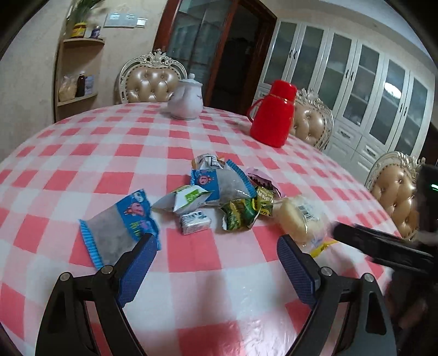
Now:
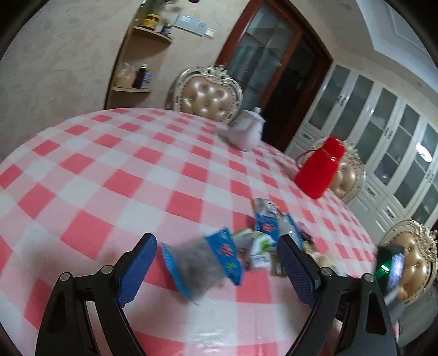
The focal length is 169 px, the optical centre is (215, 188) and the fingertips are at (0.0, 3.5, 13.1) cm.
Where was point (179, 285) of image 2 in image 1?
[95, 258]
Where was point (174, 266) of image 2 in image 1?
[91, 239]
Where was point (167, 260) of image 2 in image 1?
[85, 236]
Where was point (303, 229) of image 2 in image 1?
[259, 175]
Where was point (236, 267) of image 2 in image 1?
[143, 226]
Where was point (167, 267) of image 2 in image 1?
[85, 242]
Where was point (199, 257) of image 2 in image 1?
[107, 223]
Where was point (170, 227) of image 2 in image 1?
[97, 206]
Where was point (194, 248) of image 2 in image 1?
[104, 216]
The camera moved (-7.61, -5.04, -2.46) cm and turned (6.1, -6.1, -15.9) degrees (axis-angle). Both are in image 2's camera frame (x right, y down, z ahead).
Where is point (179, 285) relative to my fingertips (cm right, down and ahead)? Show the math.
In image 1: (95, 258)
Lens distortion: too large to triangulate
Estimated depth ≈ 14.6 cm
Right of the camera ≈ -3.6 cm
Down from the camera ≈ 9.6 cm
Offset = (right, down, depth) - fingertips = (-3.6, 9.6, 14.6) - (0.0, 3.5, 13.1) = (-3.6, 6.1, 1.5) cm
Would the fingertips close on that exact spot? no
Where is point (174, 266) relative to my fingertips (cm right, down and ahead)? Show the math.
In image 1: (91, 239)
Lens distortion: too large to triangulate
Estimated depth ≈ 16.0 cm
Right of the camera ≈ -4.3 cm
Down from the camera ≈ 8.1 cm
Offset = (right, down, depth) - fingertips = (-4.3, 8.1, 16.0) - (0.0, 3.5, 13.1) = (-4.3, 4.6, 2.9) cm
Would the fingertips close on that exact spot? no
